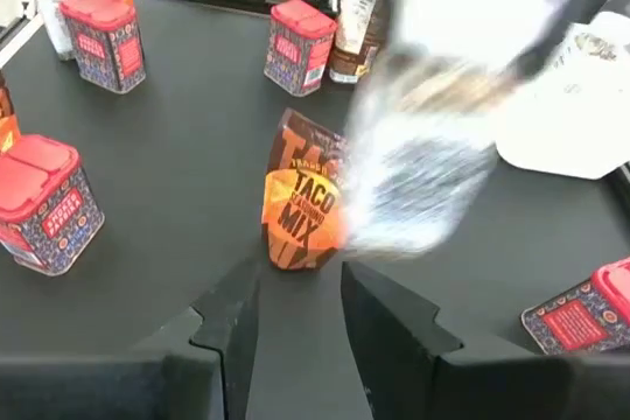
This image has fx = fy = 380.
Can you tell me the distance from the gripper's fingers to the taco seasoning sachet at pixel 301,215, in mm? 173 mm.
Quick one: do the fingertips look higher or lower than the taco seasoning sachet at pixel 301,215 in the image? Lower.
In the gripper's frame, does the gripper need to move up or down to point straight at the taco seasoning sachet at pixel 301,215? Down.
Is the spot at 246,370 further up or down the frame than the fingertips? Down.
